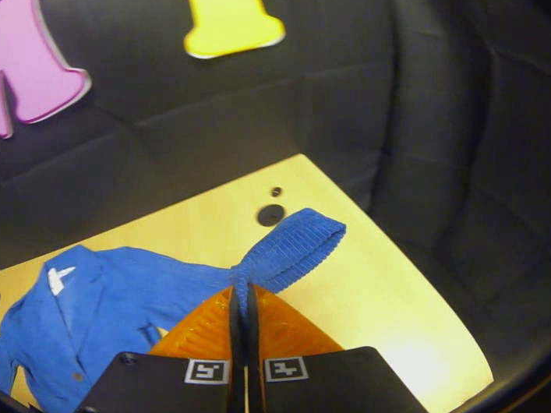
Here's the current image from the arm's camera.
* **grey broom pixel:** Not in this picture
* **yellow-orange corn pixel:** Can't see any yellow-orange corn
